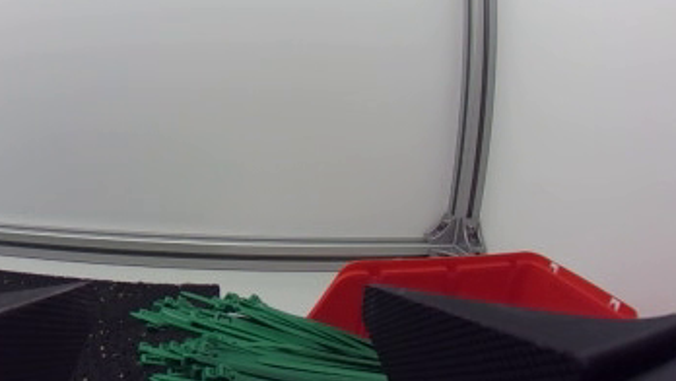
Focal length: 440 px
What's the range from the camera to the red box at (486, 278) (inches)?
14.5 inches
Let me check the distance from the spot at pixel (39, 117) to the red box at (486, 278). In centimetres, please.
60.0 centimetres
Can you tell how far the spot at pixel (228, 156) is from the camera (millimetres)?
602 millimetres
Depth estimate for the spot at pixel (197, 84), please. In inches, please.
22.4 inches
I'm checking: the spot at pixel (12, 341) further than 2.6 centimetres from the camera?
Yes
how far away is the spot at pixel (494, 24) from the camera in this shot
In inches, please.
23.9 inches
